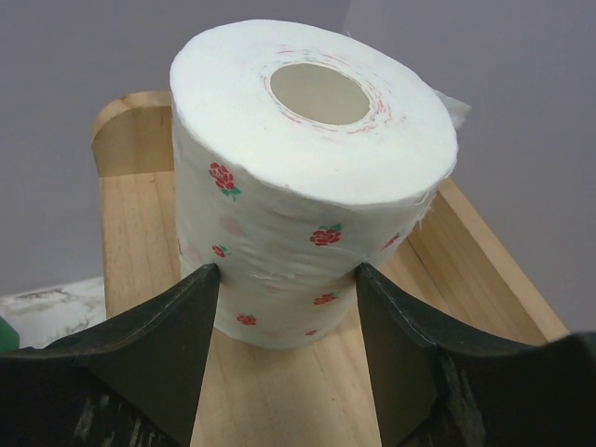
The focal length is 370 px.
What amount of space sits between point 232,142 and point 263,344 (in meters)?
0.11

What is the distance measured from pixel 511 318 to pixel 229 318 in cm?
14.3

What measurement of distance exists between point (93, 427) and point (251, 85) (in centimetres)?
10.2

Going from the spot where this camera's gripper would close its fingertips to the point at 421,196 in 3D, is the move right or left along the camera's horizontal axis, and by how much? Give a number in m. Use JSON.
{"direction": "right", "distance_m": 0.043}

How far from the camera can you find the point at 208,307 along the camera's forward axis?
13.2 cm

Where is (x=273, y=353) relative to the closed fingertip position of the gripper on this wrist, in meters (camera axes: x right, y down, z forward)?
(-0.008, 0.046, 0.038)

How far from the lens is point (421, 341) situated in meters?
0.07

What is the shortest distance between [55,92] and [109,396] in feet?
1.36

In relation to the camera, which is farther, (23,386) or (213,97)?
(213,97)

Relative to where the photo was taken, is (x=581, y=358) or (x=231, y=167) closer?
(x=581, y=358)

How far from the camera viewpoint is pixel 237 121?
10.9cm

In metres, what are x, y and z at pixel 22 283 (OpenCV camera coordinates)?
(-0.446, 0.093, 0.580)

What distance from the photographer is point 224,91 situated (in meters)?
0.12

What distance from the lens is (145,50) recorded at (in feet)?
1.23

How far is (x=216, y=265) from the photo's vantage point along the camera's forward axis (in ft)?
0.47

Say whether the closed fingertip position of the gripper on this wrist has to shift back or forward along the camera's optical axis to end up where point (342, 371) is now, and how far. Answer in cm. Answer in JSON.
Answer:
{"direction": "forward", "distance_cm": 4.0}

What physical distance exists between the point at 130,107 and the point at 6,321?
1.802ft

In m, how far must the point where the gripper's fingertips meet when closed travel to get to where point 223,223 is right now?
0.04

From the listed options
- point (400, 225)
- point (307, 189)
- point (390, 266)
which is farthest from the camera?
point (390, 266)

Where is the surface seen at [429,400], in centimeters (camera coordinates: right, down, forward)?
(2.3, 3.2, 6.5)

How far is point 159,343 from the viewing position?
0.289 feet

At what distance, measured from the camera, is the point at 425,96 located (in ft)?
0.48

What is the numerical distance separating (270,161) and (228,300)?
78 mm

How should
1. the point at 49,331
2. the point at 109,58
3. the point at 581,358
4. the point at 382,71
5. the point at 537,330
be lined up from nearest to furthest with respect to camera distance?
the point at 581,358
the point at 382,71
the point at 537,330
the point at 109,58
the point at 49,331

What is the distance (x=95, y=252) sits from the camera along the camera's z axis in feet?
1.92

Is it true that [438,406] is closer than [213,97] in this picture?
Yes

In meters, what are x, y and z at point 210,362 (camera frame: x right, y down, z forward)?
(-0.044, 0.067, 0.177)
